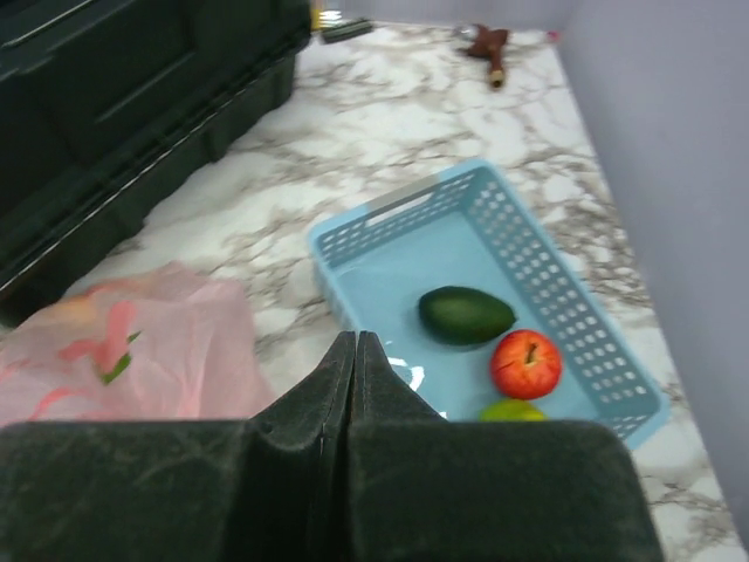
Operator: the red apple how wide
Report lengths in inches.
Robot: Around 2.4 inches
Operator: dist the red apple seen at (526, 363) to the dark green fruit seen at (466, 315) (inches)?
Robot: Around 2.7 inches
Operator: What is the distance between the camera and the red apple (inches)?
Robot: Around 16.1 inches
